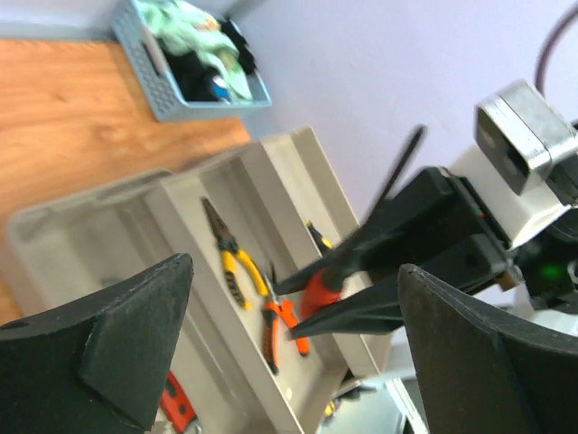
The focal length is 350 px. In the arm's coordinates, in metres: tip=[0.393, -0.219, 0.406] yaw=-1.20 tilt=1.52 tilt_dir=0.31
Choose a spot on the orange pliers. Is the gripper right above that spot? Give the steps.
Orange pliers: pixel (274, 311)
Going straight down, the gripper lands at: (6, 375)
Offset right in the picture ~ 0.247 m
Offset up in the picture ~ 0.113 m
Picture right, in the arm's axes = (cos(yaw), sin(yaw)) = (cos(-1.20), sin(-1.20)) = (0.362, -0.932)
Picture up, in the arm's axes = (-sin(yaw), cos(yaw)) = (0.932, 0.362)
Move = offset right * picture right + offset up * picture up = 0.247 * (0.362, -0.932) + 0.113 * (0.932, 0.362) = (0.195, -0.189) m
New position = tip + move = (0.393, -0.219) + (0.195, -0.189) = (0.588, -0.408) m
Length of the move = sqrt(0.195**2 + (-0.189)**2) = 0.272 m
Lined up (within 0.02 m)? 0.272 >= 0.02, so no
